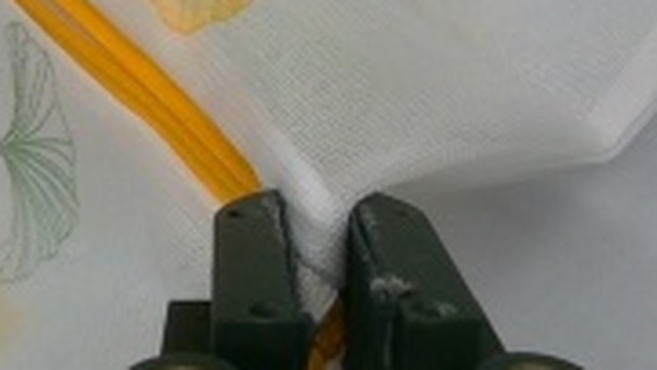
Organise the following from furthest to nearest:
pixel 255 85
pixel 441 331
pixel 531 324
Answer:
pixel 531 324 > pixel 255 85 > pixel 441 331

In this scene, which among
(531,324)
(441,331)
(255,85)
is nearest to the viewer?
(441,331)

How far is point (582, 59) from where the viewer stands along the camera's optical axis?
0.562 ft

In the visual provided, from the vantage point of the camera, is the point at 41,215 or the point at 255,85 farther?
the point at 41,215

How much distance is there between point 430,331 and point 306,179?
3.8 centimetres

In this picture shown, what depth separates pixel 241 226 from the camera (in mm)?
95

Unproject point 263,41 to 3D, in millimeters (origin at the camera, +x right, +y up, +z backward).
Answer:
(-10, 22, -122)

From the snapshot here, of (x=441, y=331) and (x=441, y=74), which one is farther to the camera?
(x=441, y=74)

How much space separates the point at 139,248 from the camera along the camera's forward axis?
0.522 feet

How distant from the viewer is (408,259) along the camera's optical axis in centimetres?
8.8

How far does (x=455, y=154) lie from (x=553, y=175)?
0.154ft

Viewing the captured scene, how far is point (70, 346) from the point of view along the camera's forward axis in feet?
0.529

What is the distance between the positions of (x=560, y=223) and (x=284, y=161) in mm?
73

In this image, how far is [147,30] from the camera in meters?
0.131

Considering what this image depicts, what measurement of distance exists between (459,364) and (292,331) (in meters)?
0.017

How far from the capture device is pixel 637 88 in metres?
0.167

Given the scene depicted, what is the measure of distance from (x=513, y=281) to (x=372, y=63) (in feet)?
0.190

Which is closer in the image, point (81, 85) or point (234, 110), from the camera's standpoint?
point (234, 110)

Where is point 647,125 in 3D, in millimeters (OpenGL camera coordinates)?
(64, 12, -166)

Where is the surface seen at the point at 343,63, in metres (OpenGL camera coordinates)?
(0.002, 0.018, -0.122)

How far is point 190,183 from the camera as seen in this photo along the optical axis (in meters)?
0.132

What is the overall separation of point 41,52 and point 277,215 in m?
0.091

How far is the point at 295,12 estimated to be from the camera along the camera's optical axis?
0.416 feet
